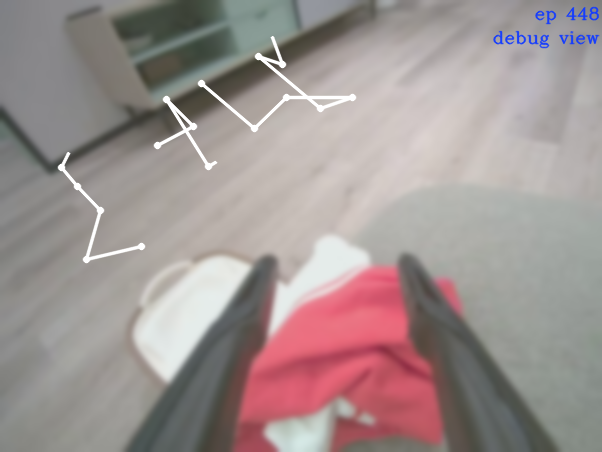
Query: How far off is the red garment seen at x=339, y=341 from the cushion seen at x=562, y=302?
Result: 16.1 centimetres
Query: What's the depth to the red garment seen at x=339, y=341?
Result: 15.5 centimetres
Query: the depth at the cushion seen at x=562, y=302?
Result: 18.4 centimetres
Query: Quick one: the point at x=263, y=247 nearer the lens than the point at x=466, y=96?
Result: yes
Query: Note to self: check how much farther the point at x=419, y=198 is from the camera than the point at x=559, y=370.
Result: 16.6 centimetres
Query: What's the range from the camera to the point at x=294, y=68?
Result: 190.3 centimetres
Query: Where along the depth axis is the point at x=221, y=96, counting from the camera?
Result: 179.2 centimetres
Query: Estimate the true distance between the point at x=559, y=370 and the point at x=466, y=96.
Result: 132.8 centimetres
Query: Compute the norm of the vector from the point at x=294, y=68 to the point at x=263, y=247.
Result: 147.0 centimetres
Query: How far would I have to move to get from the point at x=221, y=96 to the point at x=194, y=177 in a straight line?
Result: 80.2 centimetres
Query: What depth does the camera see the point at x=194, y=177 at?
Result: 120.3 centimetres
